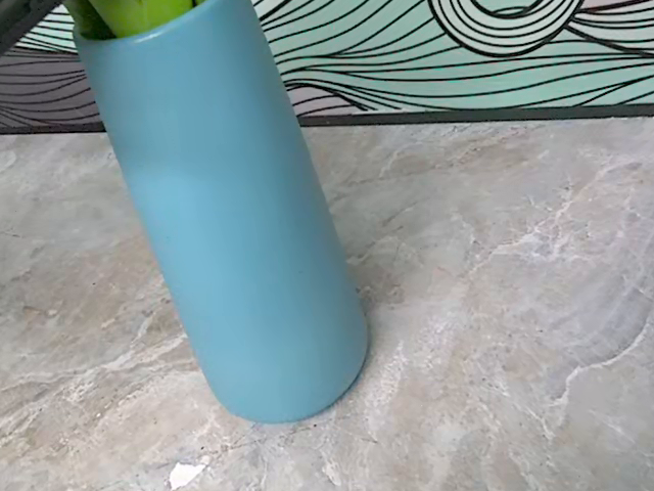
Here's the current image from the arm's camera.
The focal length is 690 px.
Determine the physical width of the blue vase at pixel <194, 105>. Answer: It measures about 8.2 cm.
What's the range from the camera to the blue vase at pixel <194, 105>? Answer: 26.8 cm, roughly.
